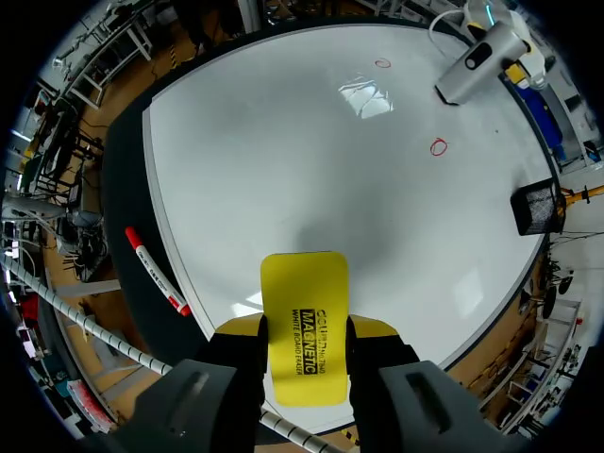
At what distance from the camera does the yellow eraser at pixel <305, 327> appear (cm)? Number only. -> 10.7
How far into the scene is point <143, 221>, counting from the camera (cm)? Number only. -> 19.5
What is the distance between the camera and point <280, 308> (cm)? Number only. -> 10.9
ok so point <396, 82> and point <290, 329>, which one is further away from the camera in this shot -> point <396, 82>
